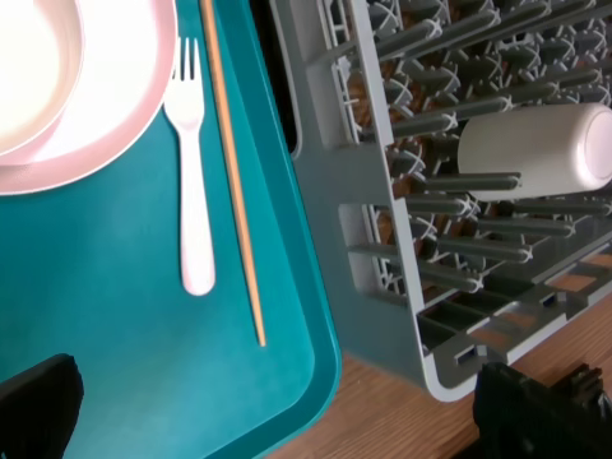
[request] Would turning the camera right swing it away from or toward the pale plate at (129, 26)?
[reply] away from
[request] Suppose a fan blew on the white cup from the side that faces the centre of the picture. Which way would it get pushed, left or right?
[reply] right
